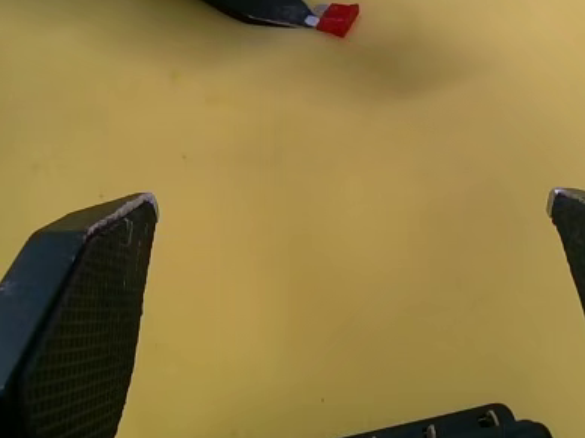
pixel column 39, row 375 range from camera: 6.3 cm.
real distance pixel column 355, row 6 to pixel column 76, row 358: 20.5 cm.
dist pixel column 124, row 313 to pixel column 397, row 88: 16.1 cm.
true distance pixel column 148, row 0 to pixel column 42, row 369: 20.7 cm.
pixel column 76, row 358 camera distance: 7.1 cm.
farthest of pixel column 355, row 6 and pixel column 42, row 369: Pixel column 355, row 6.
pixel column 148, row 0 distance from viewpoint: 23.8 cm.
